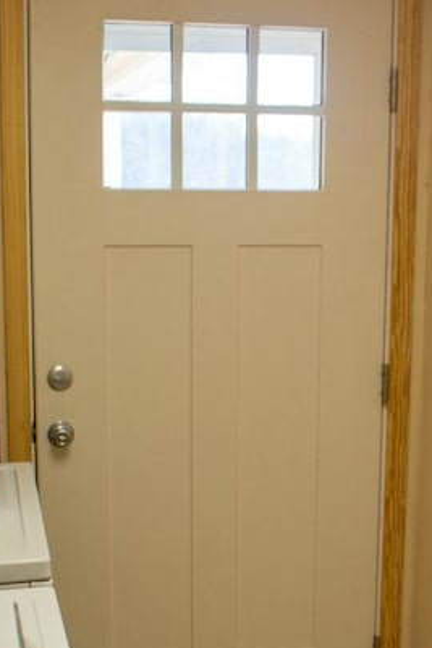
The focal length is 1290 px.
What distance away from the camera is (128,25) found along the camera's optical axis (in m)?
3.18

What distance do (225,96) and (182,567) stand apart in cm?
119

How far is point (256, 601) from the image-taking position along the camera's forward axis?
3359 mm

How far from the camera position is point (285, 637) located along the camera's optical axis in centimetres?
339

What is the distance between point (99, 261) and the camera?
3197 millimetres

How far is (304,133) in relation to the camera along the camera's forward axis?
3.28 meters

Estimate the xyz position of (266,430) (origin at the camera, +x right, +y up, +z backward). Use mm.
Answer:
(130, -274, -3321)

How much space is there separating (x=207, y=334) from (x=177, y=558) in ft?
1.92

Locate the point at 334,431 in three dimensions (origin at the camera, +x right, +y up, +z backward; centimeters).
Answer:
(31, -28, -335)

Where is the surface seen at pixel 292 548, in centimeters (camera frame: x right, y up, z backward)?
(20, -59, -337)

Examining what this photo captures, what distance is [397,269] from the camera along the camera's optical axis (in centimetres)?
332

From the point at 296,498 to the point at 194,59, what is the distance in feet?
3.70

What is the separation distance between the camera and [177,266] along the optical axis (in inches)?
127

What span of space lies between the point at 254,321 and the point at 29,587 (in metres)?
1.25

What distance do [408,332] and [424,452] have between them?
0.32 metres

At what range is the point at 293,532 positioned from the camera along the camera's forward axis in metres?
3.36

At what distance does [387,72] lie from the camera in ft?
10.8

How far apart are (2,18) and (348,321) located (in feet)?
3.63
